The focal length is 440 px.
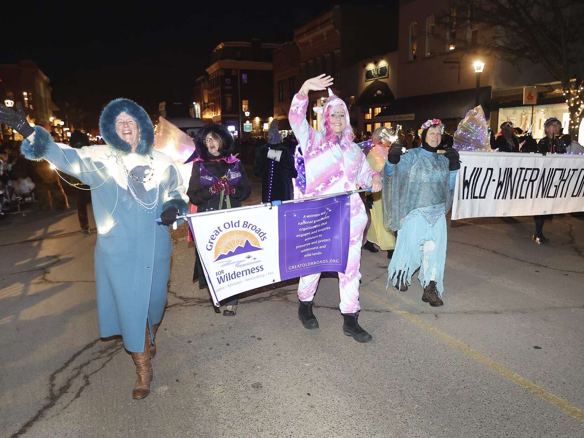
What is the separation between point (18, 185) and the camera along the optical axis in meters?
12.8

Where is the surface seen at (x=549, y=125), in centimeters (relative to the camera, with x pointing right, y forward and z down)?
(423, 705, -154)

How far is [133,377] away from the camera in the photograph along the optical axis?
137 inches

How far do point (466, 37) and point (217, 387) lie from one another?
18496mm

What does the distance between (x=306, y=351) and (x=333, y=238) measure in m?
0.99

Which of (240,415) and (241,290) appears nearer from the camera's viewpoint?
(240,415)

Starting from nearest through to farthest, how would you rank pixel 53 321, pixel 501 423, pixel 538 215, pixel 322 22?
pixel 501 423 → pixel 53 321 → pixel 538 215 → pixel 322 22

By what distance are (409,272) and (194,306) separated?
2393 millimetres

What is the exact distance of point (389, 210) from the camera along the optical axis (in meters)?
4.75

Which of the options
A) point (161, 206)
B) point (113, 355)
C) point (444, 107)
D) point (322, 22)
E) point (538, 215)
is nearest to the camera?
point (161, 206)

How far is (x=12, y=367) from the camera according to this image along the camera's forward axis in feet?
12.2

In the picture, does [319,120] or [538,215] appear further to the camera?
[538,215]

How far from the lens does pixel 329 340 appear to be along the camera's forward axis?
13.0 ft

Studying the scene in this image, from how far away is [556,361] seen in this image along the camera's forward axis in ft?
11.2

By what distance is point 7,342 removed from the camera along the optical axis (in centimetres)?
421

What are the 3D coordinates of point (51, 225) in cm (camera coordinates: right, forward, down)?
(-526, 999, 15)

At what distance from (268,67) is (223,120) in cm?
892

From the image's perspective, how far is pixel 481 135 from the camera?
202 inches

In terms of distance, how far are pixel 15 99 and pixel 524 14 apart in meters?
50.2

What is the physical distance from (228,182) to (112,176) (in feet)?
4.80

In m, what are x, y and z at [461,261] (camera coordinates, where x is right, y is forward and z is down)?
(2.46, 6.30, 0.61)

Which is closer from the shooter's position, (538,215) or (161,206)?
(161,206)

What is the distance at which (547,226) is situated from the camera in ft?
27.7
